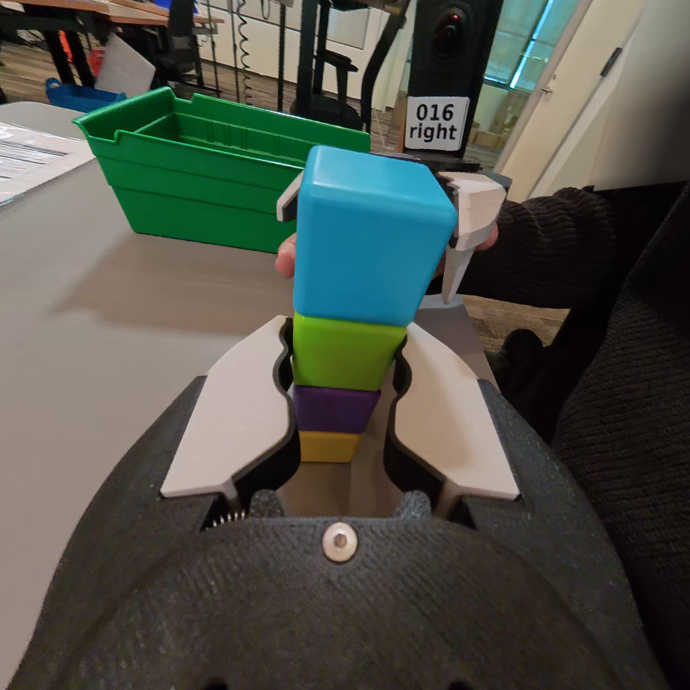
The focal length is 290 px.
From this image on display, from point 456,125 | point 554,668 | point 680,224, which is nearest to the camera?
point 554,668

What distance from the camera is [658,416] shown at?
0.20m

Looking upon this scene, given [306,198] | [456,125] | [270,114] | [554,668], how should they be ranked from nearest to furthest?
[554,668] → [306,198] → [456,125] → [270,114]

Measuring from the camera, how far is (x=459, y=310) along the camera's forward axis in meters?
0.35

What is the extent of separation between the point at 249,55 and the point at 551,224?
629.5 centimetres

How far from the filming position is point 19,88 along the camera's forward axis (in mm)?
2600

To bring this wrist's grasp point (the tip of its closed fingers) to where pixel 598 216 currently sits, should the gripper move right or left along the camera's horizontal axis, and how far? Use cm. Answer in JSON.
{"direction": "right", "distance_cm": 26.2}

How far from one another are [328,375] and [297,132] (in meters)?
0.44

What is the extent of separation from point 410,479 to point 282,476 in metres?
0.03

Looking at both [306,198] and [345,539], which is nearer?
[345,539]

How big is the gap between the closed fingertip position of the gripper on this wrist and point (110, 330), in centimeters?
20.6

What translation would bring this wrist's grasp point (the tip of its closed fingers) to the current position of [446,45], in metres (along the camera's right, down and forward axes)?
(0.060, -0.163, 0.022)

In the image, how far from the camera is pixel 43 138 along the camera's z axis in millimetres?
439

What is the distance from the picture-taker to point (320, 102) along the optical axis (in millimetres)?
1798

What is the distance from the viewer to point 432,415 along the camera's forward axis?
0.259 feet

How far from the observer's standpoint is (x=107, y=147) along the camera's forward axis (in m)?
0.26

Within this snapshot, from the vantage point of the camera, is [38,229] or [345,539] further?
[38,229]

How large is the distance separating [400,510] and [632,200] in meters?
0.40

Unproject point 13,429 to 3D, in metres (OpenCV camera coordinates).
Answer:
(-0.196, 0.050, 0.171)

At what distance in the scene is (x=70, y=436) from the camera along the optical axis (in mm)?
175

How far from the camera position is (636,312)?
0.801 feet

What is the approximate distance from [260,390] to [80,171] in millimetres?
518

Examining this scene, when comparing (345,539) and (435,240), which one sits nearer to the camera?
(345,539)

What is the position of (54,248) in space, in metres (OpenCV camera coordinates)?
(-0.284, -0.095, 0.283)

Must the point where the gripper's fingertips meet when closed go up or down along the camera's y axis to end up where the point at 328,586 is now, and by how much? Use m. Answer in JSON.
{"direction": "down", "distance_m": 0.047}

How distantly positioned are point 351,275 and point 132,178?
313 mm

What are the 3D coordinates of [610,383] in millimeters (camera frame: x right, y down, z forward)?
(218, 32, 237)
